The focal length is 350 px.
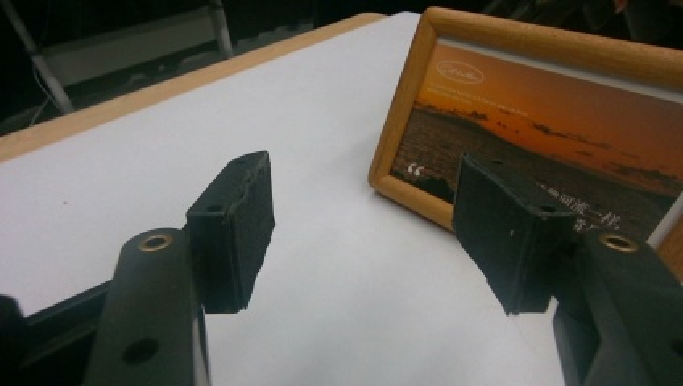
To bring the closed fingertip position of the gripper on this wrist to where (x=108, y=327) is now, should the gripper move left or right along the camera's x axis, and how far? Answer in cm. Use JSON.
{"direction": "left", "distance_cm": 4.1}

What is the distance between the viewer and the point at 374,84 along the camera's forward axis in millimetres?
397

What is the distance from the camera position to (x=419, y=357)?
6.64 inches

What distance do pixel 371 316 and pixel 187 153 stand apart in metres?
0.211

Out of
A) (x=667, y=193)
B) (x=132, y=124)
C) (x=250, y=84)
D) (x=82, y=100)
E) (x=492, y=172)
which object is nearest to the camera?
(x=492, y=172)

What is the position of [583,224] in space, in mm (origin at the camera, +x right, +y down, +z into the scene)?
(128, 16, 183)

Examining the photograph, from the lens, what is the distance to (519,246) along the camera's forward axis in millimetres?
81

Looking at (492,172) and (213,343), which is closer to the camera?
(492,172)

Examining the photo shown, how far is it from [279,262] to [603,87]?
196 mm

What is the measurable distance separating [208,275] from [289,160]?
0.711 ft

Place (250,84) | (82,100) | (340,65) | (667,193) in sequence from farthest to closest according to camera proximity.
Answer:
(82,100)
(340,65)
(250,84)
(667,193)

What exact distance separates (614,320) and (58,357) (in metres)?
0.094

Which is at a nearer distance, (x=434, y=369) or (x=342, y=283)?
(x=434, y=369)

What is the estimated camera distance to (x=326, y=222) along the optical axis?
237mm

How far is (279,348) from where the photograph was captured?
17.3 centimetres

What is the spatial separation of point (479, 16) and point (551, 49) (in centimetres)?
4.4

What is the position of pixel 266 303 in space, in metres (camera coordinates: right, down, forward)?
(-0.041, 0.060, 0.192)

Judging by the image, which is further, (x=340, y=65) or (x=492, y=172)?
(x=340, y=65)

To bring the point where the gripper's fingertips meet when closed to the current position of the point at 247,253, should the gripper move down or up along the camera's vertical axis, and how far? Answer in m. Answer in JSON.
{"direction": "down", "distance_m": 0.019}

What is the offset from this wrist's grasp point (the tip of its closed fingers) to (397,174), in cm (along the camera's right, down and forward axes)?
(3.3, -0.8, 13.3)

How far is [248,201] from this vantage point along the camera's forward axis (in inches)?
3.40

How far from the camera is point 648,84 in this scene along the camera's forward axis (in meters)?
0.162

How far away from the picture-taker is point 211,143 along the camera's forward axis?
1.015 feet

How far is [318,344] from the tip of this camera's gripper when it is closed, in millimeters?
105

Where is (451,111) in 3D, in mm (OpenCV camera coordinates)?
(68, -50, 216)

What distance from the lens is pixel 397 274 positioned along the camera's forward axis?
20.5cm

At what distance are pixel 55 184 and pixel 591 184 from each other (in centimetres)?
36.4
